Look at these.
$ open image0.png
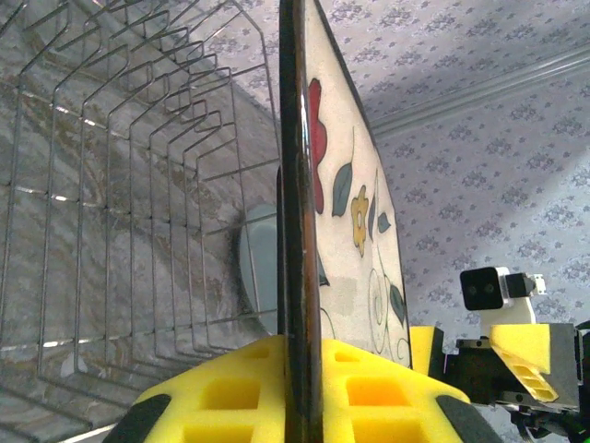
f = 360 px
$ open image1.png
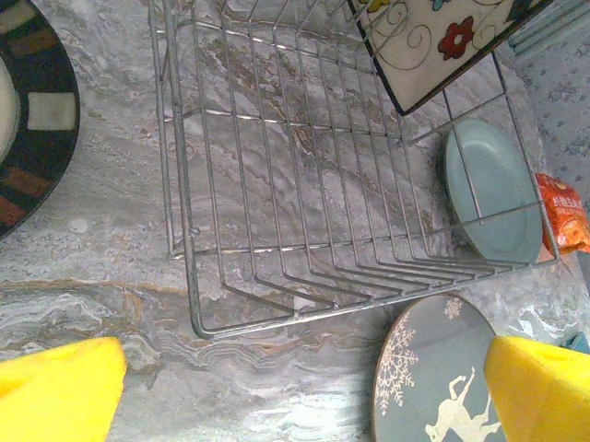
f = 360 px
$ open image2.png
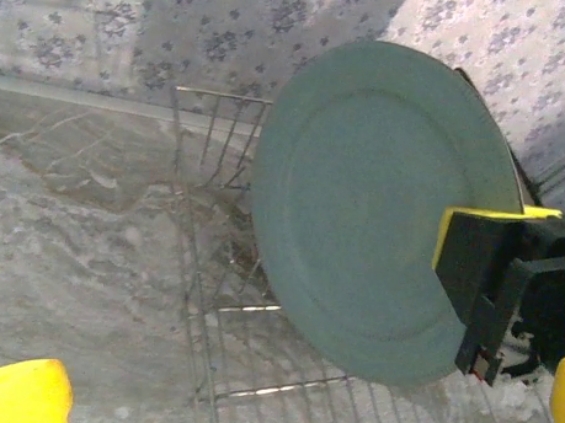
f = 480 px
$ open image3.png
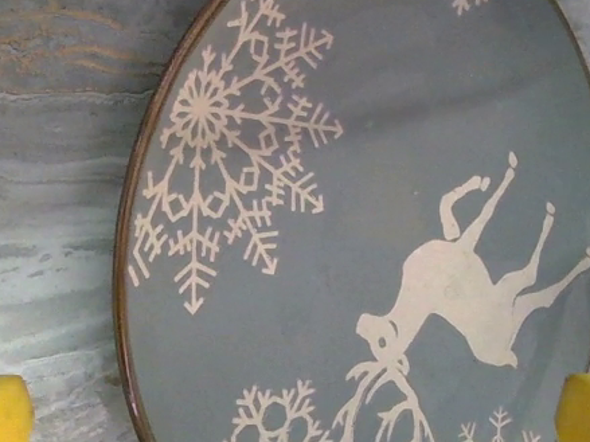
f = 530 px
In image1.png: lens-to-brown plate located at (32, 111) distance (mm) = 223
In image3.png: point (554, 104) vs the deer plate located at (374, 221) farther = point (554, 104)
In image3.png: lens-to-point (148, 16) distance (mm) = 133
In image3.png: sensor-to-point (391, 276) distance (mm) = 178
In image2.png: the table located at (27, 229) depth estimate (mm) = 461
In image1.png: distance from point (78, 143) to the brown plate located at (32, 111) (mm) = 32
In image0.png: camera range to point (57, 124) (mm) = 327
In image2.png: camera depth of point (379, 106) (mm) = 303
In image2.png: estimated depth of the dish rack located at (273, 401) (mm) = 474
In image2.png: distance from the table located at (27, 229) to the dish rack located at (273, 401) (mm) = 286
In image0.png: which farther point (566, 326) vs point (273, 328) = point (273, 328)
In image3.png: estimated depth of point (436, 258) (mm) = 190
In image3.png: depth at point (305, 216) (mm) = 155
